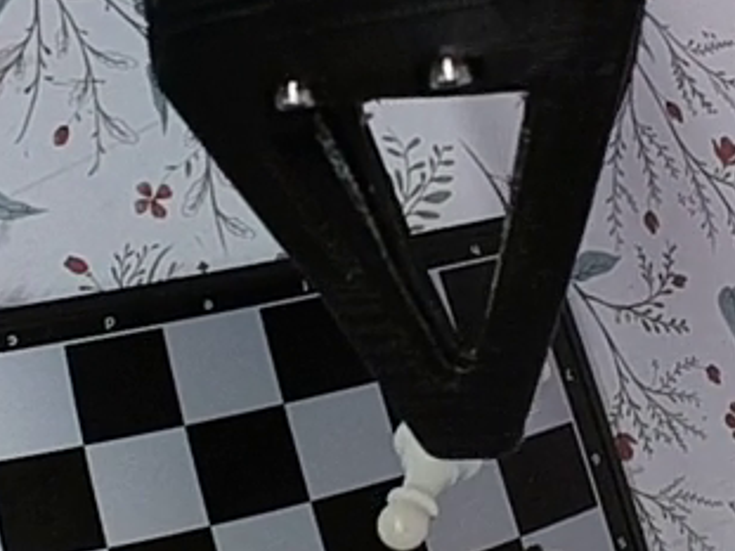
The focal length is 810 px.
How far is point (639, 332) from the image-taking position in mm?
308

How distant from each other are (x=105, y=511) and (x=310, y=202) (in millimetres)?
155

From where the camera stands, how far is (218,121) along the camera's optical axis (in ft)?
0.348

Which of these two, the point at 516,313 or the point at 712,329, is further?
the point at 712,329

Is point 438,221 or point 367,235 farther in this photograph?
point 438,221

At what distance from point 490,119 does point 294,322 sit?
0.125 meters

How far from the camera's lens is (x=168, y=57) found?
102 mm

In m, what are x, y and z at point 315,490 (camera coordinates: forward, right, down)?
(0.243, -0.016, 0.066)

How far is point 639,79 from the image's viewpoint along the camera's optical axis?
1.146 ft

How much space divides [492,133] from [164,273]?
0.141 meters

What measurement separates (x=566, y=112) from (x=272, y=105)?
0.125 feet

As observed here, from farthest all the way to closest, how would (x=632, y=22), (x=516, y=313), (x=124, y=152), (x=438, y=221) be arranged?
(x=438, y=221)
(x=124, y=152)
(x=516, y=313)
(x=632, y=22)

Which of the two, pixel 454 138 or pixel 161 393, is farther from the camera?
pixel 454 138

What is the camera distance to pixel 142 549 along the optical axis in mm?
224

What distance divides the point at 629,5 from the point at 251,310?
0.618 feet

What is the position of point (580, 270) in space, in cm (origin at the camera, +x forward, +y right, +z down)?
(31.0, 8.3, -0.1)

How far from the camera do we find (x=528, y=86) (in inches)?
3.64

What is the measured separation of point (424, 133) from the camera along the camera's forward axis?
311mm

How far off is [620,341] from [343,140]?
215 millimetres

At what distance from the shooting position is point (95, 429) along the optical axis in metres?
0.232

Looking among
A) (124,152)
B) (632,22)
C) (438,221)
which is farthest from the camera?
(438,221)

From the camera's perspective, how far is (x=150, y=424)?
0.774 ft

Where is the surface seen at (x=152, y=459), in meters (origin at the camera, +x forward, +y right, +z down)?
(0.233, -0.064, 0.056)
